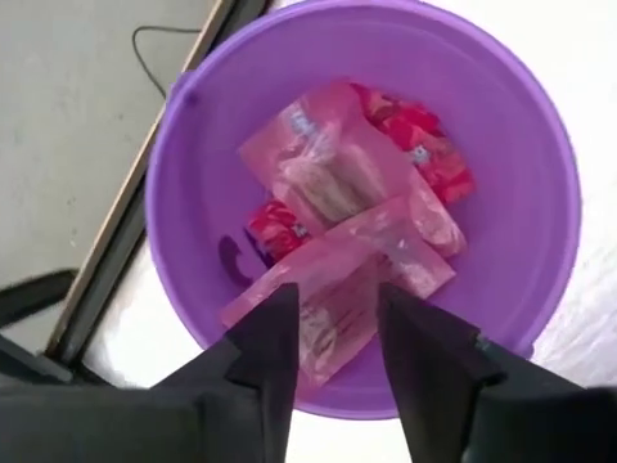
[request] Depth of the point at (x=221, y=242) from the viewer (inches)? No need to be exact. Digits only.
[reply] 8
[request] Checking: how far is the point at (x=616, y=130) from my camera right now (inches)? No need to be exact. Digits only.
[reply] 9
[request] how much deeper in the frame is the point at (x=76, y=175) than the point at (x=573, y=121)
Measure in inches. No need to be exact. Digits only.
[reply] 37
